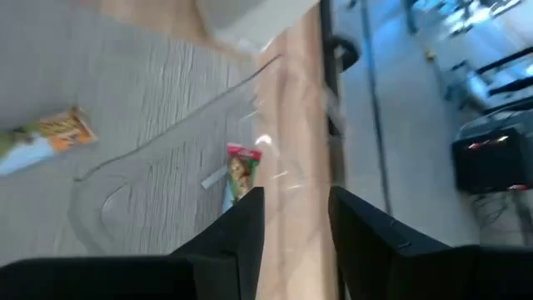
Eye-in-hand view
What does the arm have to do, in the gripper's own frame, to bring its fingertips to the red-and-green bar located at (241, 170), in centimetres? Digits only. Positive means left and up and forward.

4.5, -7.9, 19.7

